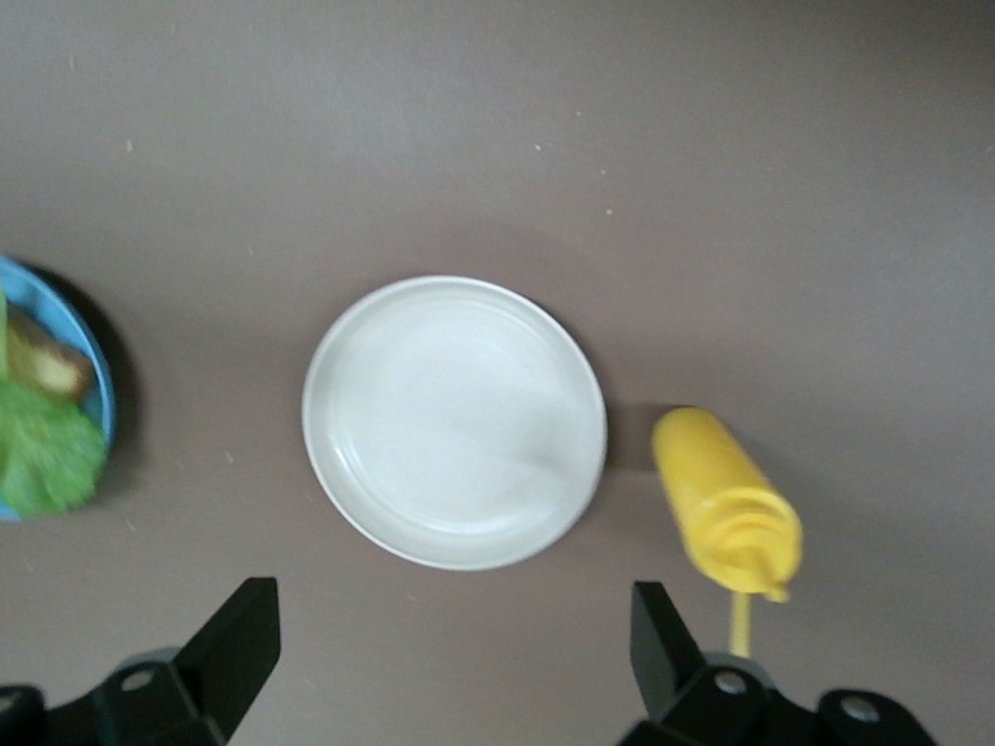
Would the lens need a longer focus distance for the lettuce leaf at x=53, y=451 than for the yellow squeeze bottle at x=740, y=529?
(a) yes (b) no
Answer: a
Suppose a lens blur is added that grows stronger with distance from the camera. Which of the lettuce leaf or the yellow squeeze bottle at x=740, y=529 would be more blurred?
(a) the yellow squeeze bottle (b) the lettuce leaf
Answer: b
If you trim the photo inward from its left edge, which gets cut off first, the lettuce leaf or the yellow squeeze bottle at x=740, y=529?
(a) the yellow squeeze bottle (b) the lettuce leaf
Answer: b
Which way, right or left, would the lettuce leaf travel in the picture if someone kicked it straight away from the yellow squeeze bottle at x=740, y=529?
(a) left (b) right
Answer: a
